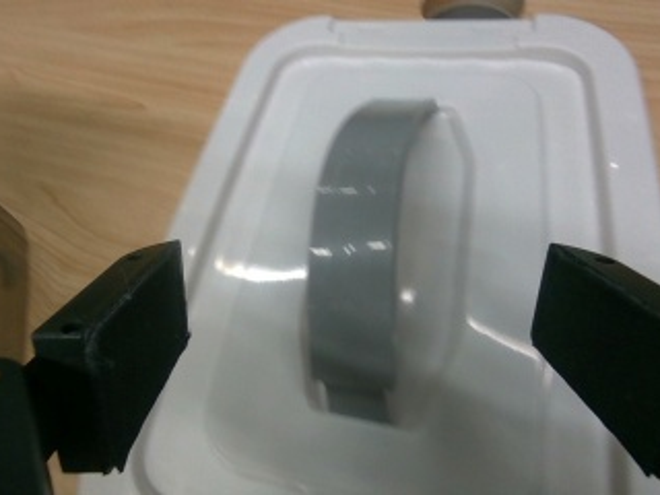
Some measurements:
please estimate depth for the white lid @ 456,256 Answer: It's roughly 0.163 metres from the lens.
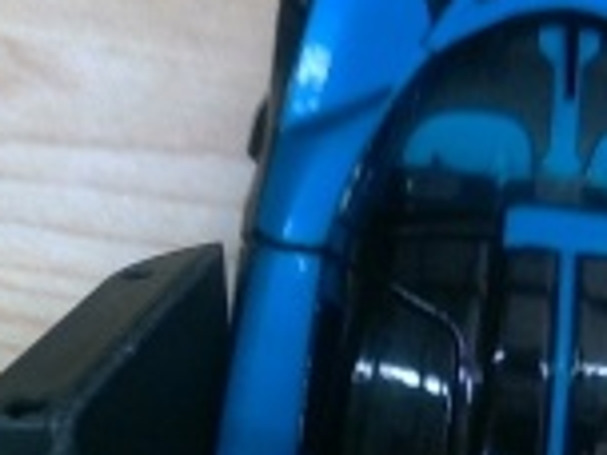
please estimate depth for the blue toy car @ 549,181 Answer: It's roughly 0.079 metres from the lens.
